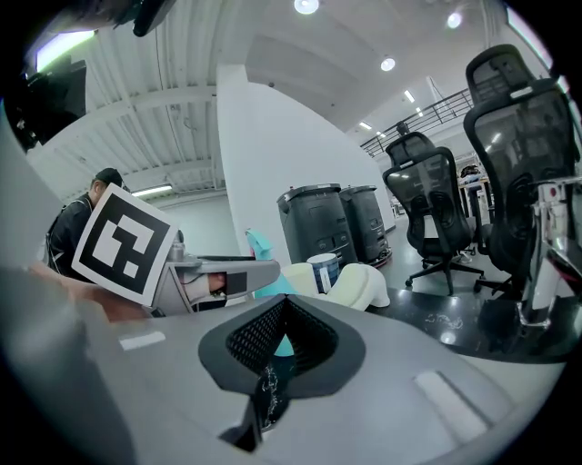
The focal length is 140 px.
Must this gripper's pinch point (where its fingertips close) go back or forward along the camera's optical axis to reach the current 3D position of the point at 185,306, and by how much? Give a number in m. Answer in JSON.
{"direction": "back", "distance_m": 0.026}

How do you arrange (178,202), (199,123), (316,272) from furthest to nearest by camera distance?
(178,202) → (199,123) → (316,272)

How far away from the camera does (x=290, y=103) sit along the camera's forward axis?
2052 mm

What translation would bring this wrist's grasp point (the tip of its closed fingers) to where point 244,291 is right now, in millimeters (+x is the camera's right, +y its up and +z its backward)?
(-41, -11, -24)

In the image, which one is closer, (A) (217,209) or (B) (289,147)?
(B) (289,147)

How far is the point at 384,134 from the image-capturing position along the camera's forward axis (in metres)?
4.366

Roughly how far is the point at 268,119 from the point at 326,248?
6.270 feet

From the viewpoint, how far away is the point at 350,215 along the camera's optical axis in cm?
155.6

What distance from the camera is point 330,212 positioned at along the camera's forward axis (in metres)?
1.107

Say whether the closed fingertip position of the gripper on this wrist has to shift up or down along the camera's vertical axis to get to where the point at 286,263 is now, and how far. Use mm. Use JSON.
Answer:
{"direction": "down", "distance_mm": 141}

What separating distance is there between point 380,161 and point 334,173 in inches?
164.99

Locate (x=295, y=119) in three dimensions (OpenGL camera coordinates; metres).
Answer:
(0.065, 1.839, -1.942)

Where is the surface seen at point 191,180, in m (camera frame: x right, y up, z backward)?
(-2.497, 1.229, -2.901)

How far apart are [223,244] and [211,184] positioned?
5.587 feet

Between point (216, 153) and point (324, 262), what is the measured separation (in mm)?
2703

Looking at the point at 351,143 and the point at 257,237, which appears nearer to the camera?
the point at 257,237

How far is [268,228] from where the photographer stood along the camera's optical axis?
0.734 meters

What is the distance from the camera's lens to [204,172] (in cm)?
280.3

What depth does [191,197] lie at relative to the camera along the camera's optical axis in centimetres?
316.4

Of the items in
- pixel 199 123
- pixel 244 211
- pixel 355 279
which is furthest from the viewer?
pixel 199 123

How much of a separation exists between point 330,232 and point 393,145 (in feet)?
2.528

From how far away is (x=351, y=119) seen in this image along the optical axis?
4.701 m

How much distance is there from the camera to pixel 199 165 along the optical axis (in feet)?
7.842

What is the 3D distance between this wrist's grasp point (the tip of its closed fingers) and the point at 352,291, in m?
0.165

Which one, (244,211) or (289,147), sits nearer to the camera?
(244,211)

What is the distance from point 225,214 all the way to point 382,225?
3.624 metres

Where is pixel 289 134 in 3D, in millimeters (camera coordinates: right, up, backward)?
(-22, 1354, -1746)
